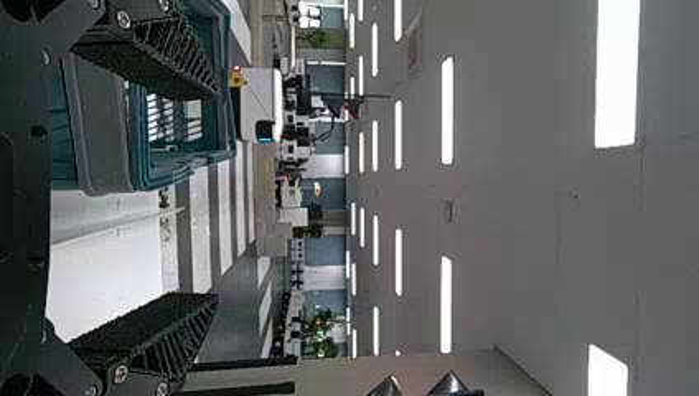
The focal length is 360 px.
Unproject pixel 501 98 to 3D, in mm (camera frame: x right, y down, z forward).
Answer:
(1343, -866, 3140)

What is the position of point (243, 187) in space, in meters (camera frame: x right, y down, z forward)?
(-1.598, -0.136, 5.369)

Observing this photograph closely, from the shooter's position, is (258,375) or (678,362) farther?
(258,375)

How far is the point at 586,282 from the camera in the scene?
7.159 feet

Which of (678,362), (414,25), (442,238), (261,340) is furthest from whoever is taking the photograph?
(261,340)

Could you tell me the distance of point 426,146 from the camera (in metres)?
5.198

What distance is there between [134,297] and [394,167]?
261.09 inches

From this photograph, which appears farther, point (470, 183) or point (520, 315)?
point (470, 183)

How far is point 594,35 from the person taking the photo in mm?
2090

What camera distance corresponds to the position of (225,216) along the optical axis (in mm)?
4198

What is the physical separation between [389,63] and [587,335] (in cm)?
618.1

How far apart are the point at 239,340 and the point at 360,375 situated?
2750 millimetres

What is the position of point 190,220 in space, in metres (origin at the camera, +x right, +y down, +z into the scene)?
(-1.340, 0.202, 3.001)

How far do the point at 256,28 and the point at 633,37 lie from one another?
5767 millimetres

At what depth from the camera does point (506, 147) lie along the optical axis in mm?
3066

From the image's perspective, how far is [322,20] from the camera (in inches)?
424.85

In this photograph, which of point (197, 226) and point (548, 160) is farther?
point (197, 226)

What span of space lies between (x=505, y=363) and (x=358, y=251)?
306.16 inches

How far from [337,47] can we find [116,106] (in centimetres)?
1156.3

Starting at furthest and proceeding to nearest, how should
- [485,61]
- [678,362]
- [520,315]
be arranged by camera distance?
[485,61], [520,315], [678,362]

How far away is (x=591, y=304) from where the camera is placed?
7.038 feet

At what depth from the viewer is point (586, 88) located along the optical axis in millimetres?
2160

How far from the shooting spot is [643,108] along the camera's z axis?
5.812ft
